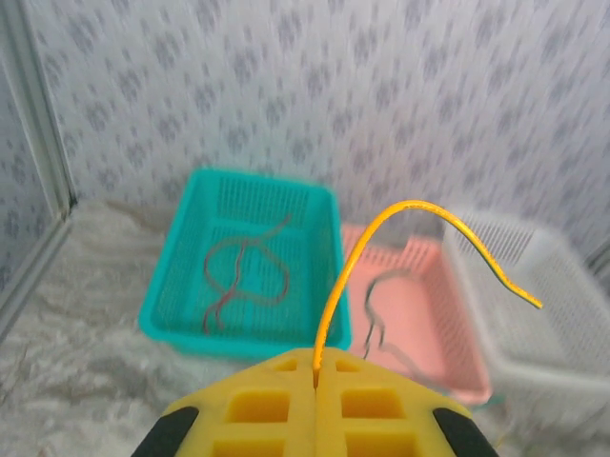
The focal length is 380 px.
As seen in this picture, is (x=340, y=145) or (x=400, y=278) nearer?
(x=340, y=145)

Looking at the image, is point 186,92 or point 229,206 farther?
point 229,206

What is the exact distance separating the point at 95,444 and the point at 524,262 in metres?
0.82

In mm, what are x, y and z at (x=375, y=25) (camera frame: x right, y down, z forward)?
(95, -298, 542)

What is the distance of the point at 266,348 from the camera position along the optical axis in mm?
445

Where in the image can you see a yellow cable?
[358,248]

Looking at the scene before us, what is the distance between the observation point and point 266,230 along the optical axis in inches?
28.78

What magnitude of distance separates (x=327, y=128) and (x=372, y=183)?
6.00 inches

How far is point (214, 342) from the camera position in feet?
1.43

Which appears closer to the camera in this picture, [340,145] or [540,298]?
[340,145]

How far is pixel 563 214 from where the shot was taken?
815mm

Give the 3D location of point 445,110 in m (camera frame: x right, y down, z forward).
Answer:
(0.233, -0.203, 0.638)

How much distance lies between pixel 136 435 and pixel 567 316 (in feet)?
2.37

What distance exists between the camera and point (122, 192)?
0.72 metres

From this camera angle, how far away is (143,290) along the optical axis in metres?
0.58

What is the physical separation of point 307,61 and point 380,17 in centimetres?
12.2

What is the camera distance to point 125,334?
52.6 cm

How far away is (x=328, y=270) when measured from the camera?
596mm
